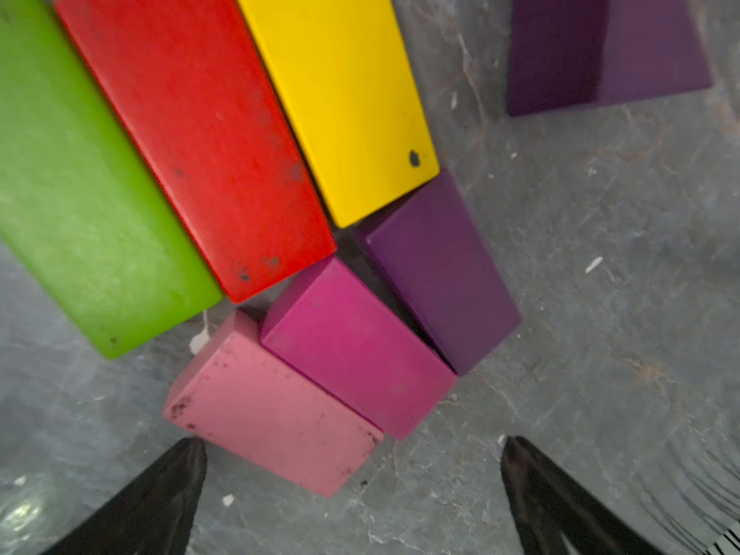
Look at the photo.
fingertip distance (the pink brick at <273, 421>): 2.7 centimetres
